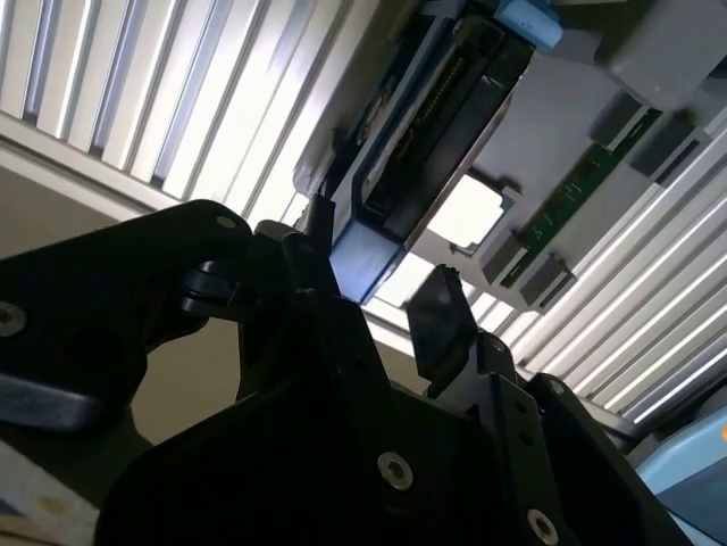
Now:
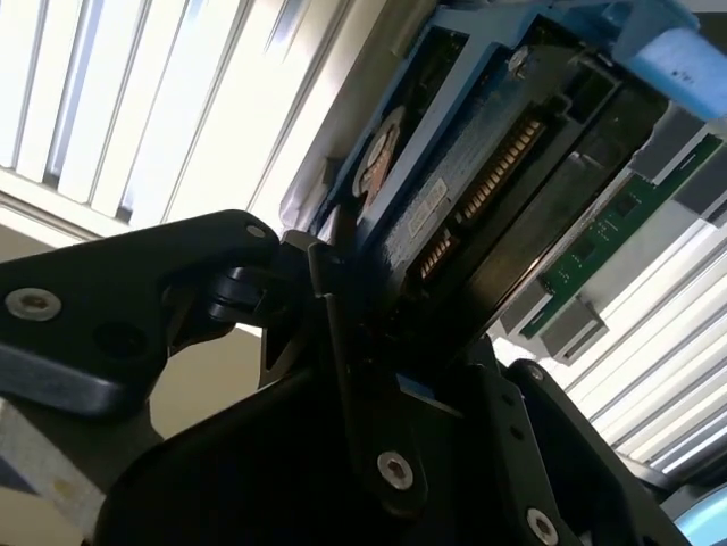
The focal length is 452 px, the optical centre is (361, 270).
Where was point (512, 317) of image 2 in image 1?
[493, 270]
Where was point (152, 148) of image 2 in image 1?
[184, 123]
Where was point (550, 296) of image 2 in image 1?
[525, 250]
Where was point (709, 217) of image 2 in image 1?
[657, 179]
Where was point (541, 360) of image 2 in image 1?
[521, 313]
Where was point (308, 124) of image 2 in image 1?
[317, 101]
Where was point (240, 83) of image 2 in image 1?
[259, 66]
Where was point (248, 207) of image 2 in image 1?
[263, 175]
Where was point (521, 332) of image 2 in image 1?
[502, 283]
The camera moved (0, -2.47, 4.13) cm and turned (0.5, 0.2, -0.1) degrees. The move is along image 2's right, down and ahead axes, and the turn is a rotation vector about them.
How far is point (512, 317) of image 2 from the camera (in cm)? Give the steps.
Same point in image 1: (493, 270)
Lens distortion: small
Corrected for the turn = (493, 270) rotated by (-0.5, -0.2, 0.1) degrees = (491, 274)
Disparity in y = 274 - 317 = -43 px
Pixels from centre = 274 - 270 = 4 px
Depth = (focal length × move down - pixels from centre × move ahead) / disparity = (452 × (-2.47) - 4 × 4.13) / (-43) = (-1116.44 - 16.52) / (-43) = -1132.96 / (-43) = 26.3 cm
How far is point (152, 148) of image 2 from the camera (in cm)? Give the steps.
Same point in image 1: (184, 123)
Lens distortion: small
Corrected for the turn = (184, 123) rotated by (-0.5, -0.2, 0.1) degrees = (183, 127)
Disparity in x = 183 - 152 = 31 px
Pixels from centre = 183 - 361 = -178 px
Depth = (focal length × move right - pixels from centre × move ahead) / disparity = (452 × 0 - (-178) × 4.13) / 31 = (0 - (-735.14)) / 31 = 735.14 / 31 = 23.7 cm
